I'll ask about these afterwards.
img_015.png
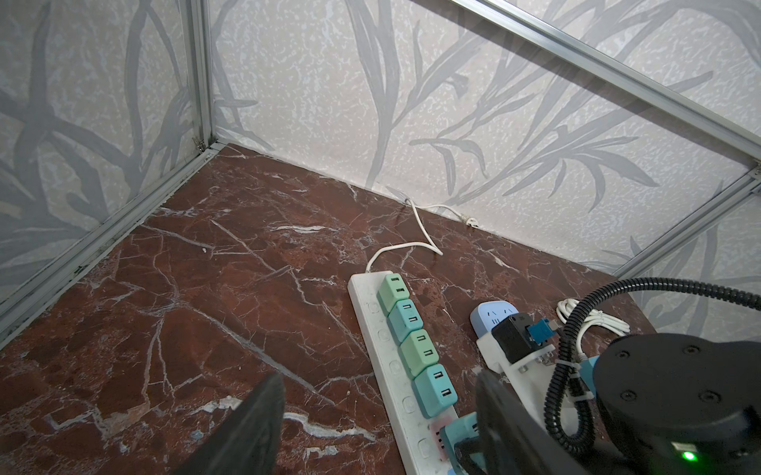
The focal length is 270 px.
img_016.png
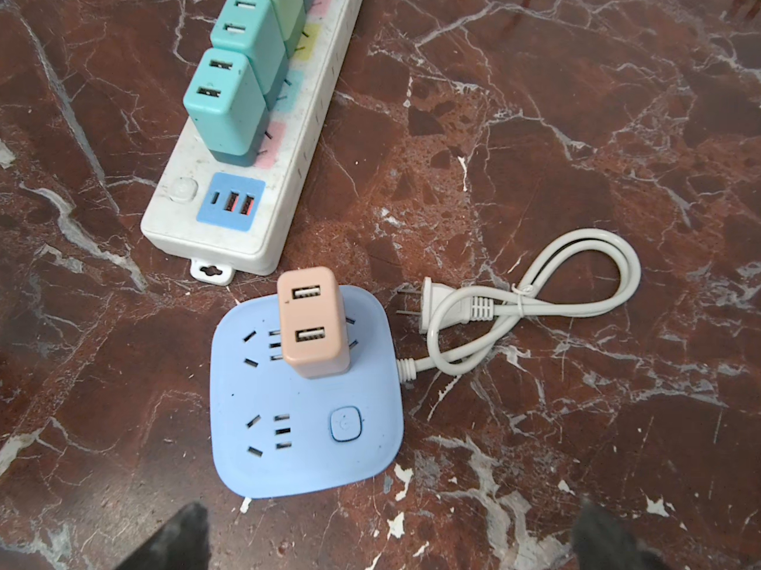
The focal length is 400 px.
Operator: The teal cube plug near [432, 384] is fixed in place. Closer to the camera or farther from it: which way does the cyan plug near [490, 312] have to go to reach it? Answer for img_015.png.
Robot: Closer
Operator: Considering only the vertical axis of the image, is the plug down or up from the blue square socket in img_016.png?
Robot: Down
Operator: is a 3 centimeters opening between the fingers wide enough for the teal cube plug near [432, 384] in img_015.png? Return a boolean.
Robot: False
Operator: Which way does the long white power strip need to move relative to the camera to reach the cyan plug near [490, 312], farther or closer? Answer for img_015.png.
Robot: Farther
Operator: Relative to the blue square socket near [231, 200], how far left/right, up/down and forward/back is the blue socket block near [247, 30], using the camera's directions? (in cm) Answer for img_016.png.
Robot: 1.7 centimeters right, then 8.4 centimeters up, then 2.3 centimeters back
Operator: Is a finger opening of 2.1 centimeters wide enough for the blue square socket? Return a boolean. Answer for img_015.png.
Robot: False
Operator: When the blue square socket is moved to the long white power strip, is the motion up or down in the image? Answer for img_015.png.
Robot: Down
